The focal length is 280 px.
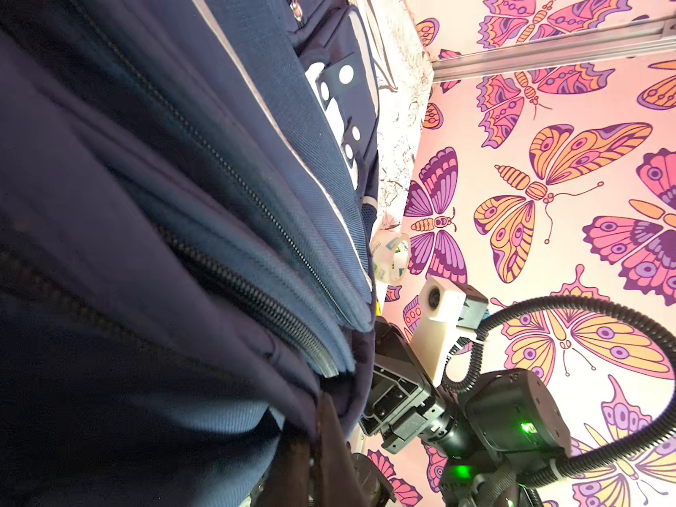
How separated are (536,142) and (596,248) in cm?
21.9

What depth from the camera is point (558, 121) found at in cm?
60.1

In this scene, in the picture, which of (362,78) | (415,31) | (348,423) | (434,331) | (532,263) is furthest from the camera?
(532,263)

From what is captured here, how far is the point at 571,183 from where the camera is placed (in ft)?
1.914

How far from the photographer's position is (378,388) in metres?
0.241

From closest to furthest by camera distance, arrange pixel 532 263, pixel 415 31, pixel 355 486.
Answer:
pixel 355 486 < pixel 415 31 < pixel 532 263

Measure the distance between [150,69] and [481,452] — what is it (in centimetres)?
36.2

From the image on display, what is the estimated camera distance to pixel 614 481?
527 millimetres

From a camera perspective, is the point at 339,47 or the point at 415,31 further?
the point at 415,31

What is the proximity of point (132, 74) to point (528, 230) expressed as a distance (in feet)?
2.291

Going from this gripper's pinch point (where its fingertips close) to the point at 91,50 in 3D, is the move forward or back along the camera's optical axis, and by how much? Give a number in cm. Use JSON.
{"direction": "back", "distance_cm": 3.9}

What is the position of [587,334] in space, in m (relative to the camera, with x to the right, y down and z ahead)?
(0.442, 0.135, 0.558)

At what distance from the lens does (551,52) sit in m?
0.599

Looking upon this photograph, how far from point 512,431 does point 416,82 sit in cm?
59.0

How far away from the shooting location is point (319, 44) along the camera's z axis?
25.9cm

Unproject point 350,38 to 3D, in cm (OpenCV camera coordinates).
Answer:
(1.2, -20.6, 28.9)

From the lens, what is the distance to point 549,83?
0.613 meters

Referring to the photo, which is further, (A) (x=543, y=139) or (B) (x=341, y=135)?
(A) (x=543, y=139)

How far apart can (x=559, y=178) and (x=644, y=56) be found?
218 mm

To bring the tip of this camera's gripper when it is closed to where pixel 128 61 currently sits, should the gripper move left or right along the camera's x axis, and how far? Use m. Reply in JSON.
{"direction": "left", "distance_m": 0.037}

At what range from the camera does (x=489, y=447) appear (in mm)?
271

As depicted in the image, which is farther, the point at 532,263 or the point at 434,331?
the point at 532,263

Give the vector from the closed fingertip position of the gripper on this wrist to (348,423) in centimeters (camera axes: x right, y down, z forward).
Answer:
(1.4, 1.2, 1.7)

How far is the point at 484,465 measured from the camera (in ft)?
0.932

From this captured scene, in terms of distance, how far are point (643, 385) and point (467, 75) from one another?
2.108ft

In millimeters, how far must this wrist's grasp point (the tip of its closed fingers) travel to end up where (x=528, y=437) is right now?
245

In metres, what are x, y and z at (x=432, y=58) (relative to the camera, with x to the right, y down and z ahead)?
(0.220, -0.434, 0.693)
